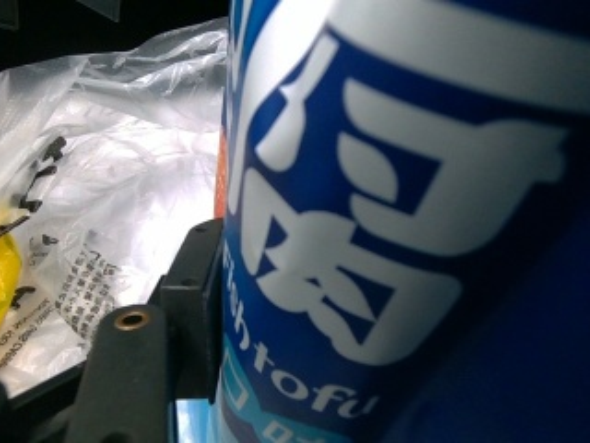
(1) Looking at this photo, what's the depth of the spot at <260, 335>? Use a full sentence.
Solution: By my estimate, the spot at <260, 335> is 63 mm from the camera.
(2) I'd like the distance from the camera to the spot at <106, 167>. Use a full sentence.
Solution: The camera depth at the spot at <106, 167> is 198 mm.
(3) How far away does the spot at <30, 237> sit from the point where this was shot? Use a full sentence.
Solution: The spot at <30, 237> appears at a camera distance of 173 mm.
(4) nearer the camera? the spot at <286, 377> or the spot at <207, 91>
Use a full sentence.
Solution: Of the spot at <286, 377> and the spot at <207, 91>, nearest the camera position is the spot at <286, 377>.
